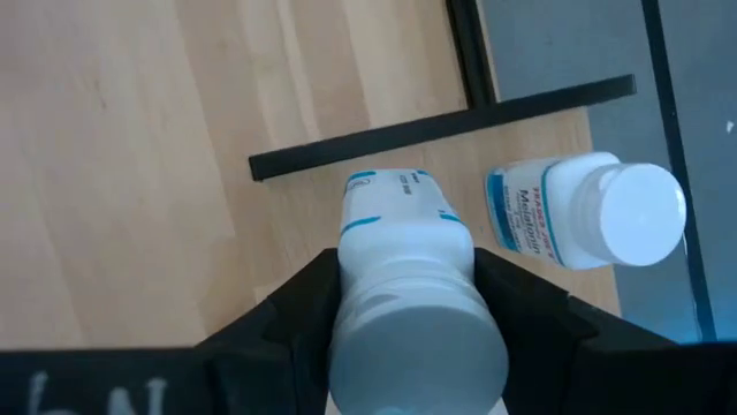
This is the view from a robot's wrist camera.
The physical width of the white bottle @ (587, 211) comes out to 4.9 centimeters.
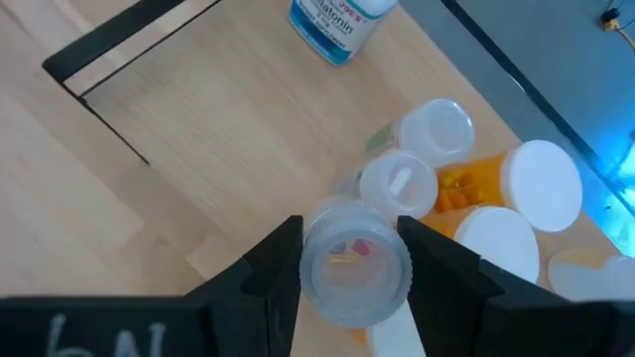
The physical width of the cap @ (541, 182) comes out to 4.6 centimeters.
